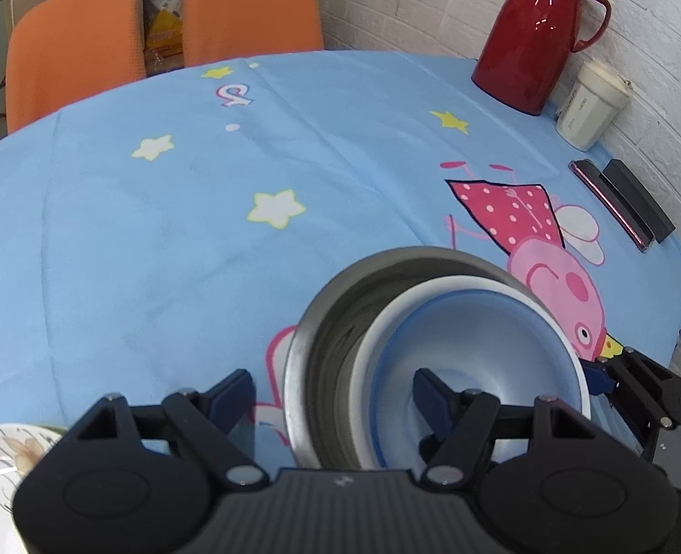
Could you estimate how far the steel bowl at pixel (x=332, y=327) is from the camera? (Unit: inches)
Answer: 5.0in.
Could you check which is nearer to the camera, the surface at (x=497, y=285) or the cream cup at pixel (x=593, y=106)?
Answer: The surface at (x=497, y=285).
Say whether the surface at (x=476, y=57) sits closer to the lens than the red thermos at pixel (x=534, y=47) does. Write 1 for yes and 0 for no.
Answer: 0
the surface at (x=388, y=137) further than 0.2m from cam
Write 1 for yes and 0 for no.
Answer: 1
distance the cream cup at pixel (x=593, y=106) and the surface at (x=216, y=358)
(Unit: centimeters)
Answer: 56.6cm.
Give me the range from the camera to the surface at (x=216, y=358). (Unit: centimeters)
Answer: 16.0cm.
